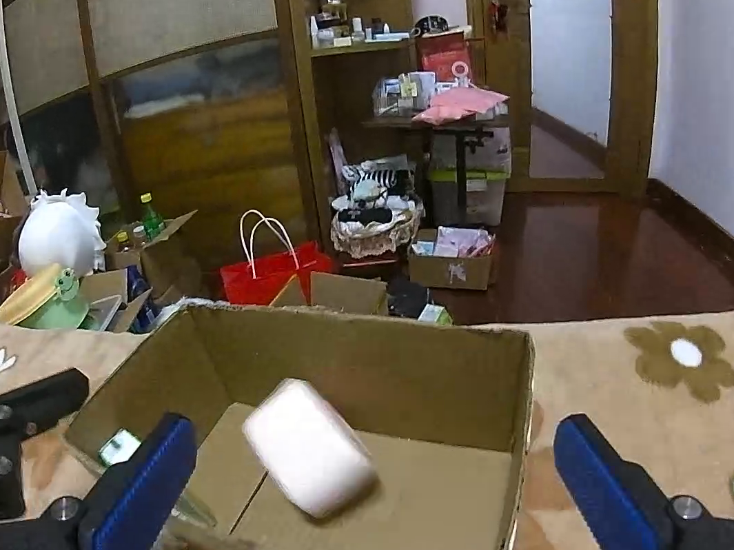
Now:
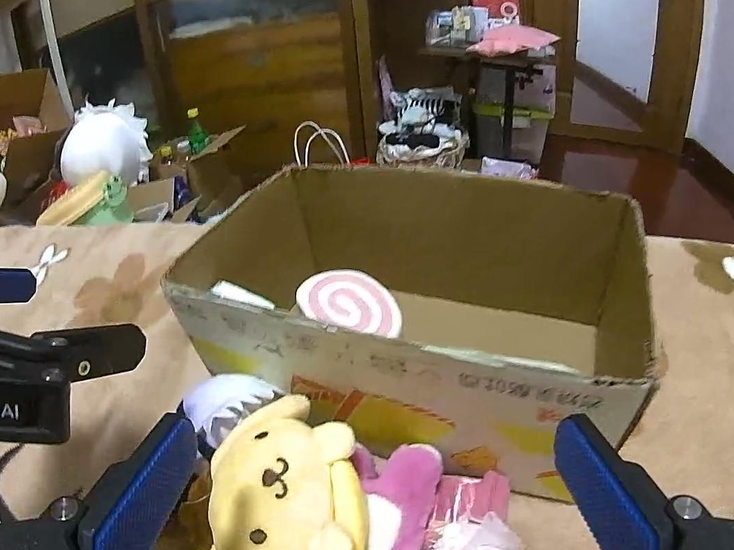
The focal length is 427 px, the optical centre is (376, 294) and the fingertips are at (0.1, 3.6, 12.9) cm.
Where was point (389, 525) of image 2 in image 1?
out of view
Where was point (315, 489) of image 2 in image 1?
out of view
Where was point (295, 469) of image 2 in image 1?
out of view
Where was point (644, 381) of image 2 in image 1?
out of view
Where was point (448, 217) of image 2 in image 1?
[350, 356]
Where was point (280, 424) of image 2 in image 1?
out of view
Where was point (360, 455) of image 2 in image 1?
out of view
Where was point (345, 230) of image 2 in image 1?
[254, 368]
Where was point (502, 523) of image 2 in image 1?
out of view
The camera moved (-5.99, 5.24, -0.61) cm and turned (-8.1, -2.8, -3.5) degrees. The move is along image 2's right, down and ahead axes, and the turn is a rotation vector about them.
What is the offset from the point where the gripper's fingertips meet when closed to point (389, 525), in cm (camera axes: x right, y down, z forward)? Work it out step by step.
Match in image 1: out of view, so can't triangulate
Estimated depth ~ 16.5 cm
Right of the camera ~ 0.6 cm
Down from the camera ~ 10.0 cm
Offset = (right, down, depth) - fingertips = (0.6, 10.0, 16.5) - (0.1, 3.6, 12.9) = (0.5, 6.4, 3.6) cm
Between the fingers? no
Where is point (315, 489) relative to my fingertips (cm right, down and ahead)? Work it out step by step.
Match in image 1: out of view, so can't triangulate
Estimated depth ~ 15.1 cm
Right of the camera ~ -2.3 cm
Down from the camera ~ 7.5 cm
Offset = (right, down, depth) - fingertips = (-2.3, 7.5, 15.1) - (0.1, 3.6, 12.9) = (-2.4, 3.9, 2.2) cm
Between the fingers? no
